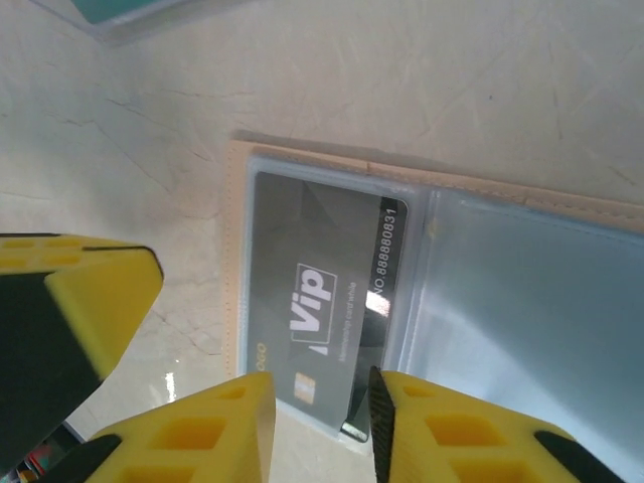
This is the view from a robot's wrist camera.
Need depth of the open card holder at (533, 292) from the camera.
Roughly 98 mm.
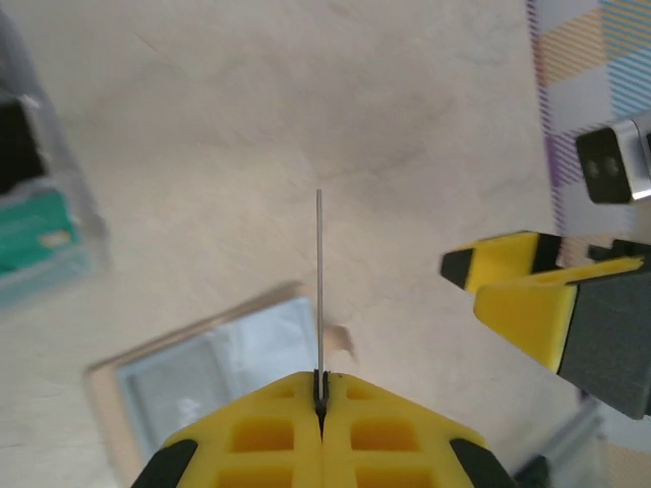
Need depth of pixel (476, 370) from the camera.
Roughly 458 mm.
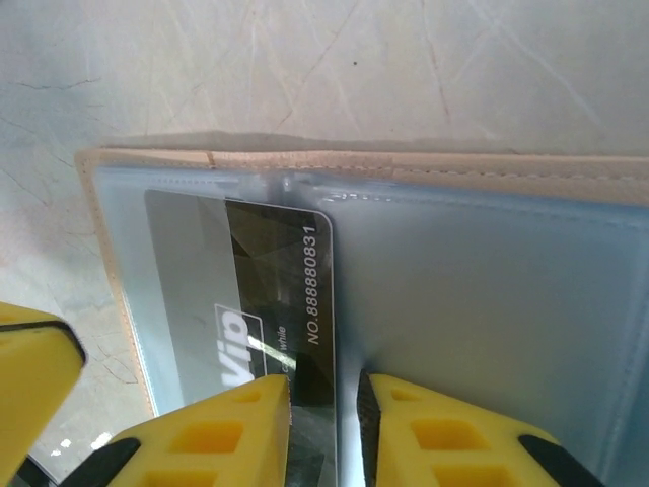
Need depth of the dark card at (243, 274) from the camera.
Roughly 93 mm.
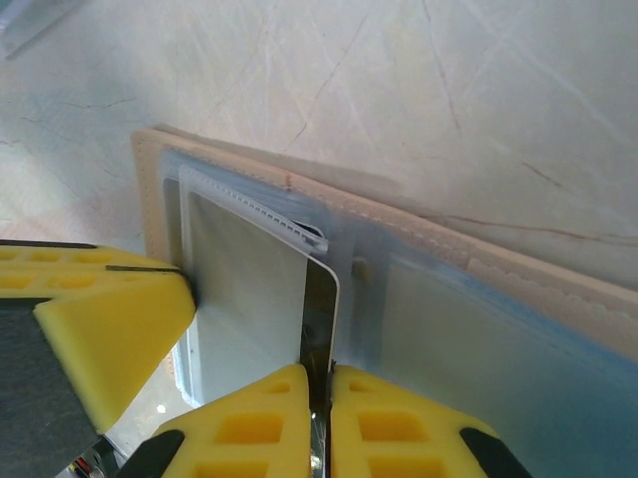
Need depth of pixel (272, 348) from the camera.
Roughly 113 mm.
